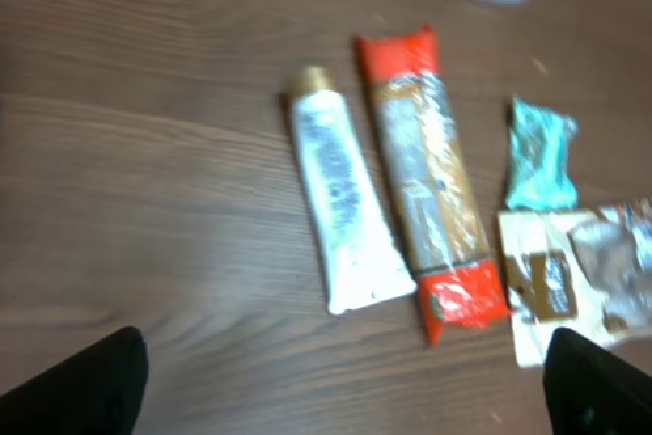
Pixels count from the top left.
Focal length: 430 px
How far does the teal packet @ 542,129 sit to either side of the jaws in inches? Count right as positive.
+8.6
fingertips to the teal packet @ 542,129, forward component along the gripper's pointing direction only in inches?
14.6
